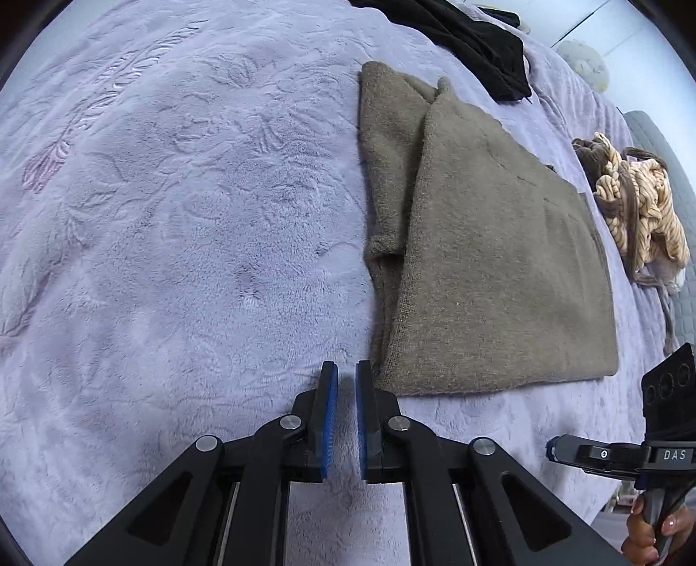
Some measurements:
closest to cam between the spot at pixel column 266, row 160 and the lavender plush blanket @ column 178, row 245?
lavender plush blanket @ column 178, row 245

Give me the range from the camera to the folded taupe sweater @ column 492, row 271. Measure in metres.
0.167

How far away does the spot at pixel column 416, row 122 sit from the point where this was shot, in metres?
0.175

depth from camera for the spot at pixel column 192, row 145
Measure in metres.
0.122

